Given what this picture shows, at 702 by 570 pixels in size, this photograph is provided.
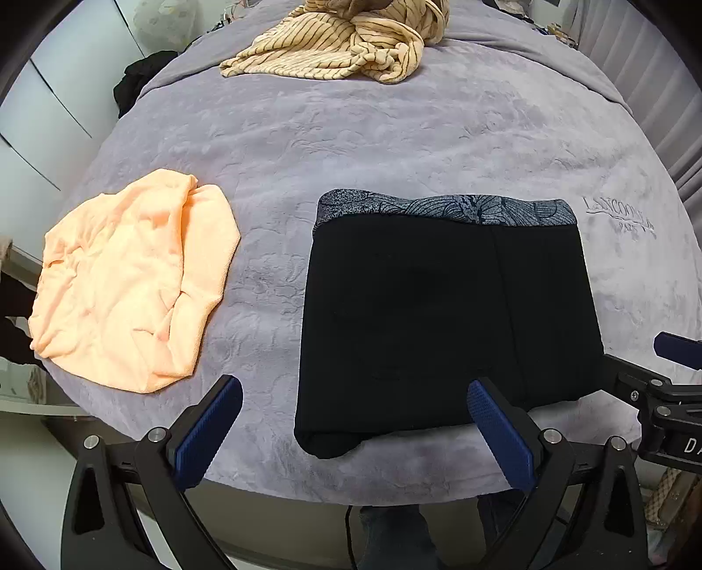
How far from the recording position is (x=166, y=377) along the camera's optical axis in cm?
21.1

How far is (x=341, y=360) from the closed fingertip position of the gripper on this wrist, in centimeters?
4.8

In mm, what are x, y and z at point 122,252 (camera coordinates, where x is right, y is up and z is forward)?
(-308, 61, 263)

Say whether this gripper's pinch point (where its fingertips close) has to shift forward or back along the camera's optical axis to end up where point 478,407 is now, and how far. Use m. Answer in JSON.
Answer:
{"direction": "back", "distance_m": 0.037}

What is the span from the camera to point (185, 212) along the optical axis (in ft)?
0.83

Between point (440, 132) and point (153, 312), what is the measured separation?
399 millimetres

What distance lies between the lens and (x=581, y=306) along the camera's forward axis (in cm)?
17.4

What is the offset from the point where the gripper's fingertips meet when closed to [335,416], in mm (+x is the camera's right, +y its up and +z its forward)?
(-10, -42, 32)

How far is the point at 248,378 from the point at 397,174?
0.26 meters

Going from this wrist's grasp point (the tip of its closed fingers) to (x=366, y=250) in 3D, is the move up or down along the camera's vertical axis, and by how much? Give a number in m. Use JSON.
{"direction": "up", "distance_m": 0.070}

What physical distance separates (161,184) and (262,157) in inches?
6.10

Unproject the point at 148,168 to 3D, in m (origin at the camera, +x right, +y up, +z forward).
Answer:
(-0.343, 0.218, 0.321)

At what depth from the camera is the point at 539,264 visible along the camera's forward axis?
18.8 centimetres

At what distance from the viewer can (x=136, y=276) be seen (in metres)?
0.25

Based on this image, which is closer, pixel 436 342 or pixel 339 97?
pixel 436 342

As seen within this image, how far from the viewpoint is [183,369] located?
211mm

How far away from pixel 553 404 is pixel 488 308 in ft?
0.41

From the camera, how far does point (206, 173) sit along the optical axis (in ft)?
0.98

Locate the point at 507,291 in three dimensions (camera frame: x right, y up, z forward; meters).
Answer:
(0.120, 0.005, 0.186)

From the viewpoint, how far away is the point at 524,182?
0.850 feet

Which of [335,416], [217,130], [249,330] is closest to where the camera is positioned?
[335,416]

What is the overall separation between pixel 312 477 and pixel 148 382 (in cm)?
18.5

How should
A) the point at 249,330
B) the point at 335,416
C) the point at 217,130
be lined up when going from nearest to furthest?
the point at 335,416
the point at 249,330
the point at 217,130

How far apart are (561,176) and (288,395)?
16.48 inches

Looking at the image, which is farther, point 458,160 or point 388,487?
point 458,160

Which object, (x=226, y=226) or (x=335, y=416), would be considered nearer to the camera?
(x=335, y=416)

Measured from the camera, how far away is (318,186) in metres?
0.27
